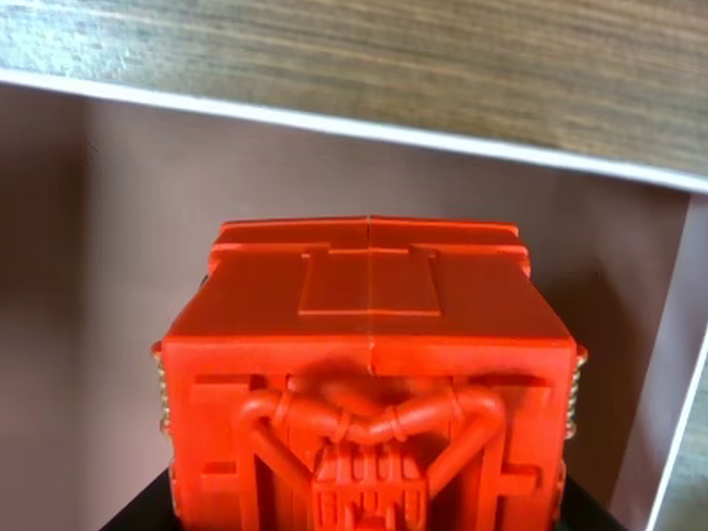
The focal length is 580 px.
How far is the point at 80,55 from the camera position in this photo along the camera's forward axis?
0.176m

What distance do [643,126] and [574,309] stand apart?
0.062 metres

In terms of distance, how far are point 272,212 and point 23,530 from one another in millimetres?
151

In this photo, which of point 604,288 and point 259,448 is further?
point 604,288

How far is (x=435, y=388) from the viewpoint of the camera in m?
0.064

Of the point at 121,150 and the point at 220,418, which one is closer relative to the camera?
the point at 220,418

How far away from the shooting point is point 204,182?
0.184 metres

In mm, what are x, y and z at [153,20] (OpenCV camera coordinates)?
(-60, -73, 173)

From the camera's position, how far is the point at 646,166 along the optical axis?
0.581ft

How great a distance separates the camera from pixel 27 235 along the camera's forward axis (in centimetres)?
19.0

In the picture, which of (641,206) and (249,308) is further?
(641,206)

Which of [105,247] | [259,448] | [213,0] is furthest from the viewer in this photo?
[105,247]

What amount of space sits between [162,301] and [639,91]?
16.6cm

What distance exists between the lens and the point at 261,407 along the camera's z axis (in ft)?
0.206

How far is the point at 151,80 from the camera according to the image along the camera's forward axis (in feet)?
0.580

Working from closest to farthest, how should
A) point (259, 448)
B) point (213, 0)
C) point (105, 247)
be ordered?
1. point (259, 448)
2. point (213, 0)
3. point (105, 247)

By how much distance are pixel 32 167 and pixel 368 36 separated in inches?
4.46

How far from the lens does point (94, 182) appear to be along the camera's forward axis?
7.30 inches

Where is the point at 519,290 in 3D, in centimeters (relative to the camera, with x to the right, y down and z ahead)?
(2.2, 0.3, 7.6)

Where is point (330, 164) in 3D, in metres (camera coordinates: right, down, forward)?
(-0.007, -0.032, 0.179)

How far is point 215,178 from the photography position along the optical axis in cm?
18.3

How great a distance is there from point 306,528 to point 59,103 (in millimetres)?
162

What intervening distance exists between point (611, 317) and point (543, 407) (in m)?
0.140
